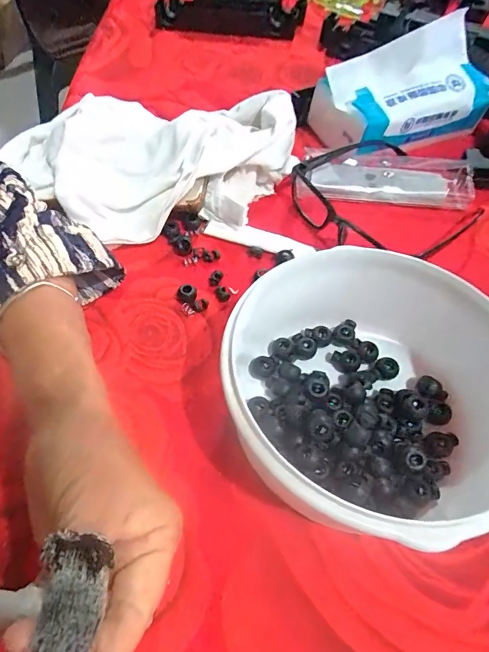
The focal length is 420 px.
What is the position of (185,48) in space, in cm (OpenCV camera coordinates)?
(-8.7, -39.4, 59.1)

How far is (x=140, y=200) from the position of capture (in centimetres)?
35.4

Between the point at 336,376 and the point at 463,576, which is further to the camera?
the point at 336,376

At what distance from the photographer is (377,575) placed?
23.8cm

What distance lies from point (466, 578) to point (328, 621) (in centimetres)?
8.1

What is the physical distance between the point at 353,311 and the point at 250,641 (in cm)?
21.1

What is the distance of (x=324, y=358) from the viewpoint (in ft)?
1.04

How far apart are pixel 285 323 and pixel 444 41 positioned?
34.8cm

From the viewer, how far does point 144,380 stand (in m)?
0.29

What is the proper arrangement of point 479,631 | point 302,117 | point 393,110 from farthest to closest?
point 302,117 → point 393,110 → point 479,631

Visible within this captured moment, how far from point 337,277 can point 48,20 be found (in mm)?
904

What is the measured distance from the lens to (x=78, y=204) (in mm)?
335

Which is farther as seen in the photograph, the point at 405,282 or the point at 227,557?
the point at 405,282

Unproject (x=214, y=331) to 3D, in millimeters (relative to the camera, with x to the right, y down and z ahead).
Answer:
(-24, 5, 320)

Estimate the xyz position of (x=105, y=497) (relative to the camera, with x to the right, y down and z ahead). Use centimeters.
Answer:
(-6.2, 7.6, 17.8)

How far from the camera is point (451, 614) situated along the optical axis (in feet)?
0.76

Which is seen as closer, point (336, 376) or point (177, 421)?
point (177, 421)

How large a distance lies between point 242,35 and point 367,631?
0.70 metres

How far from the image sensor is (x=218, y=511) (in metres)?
0.25

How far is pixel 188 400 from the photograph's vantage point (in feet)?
0.94

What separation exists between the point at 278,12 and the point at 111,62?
28.4 cm

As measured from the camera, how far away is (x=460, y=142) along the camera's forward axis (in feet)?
1.59

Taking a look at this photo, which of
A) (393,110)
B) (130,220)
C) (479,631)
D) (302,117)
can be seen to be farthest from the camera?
(302,117)
